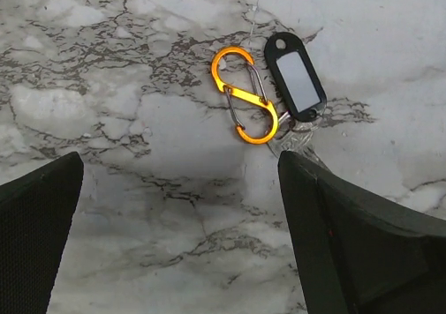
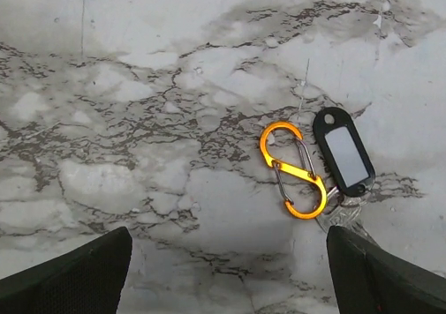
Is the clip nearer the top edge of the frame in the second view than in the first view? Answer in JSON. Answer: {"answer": "no"}
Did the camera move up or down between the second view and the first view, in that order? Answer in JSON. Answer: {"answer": "down"}
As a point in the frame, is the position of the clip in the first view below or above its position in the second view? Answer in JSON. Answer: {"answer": "above"}
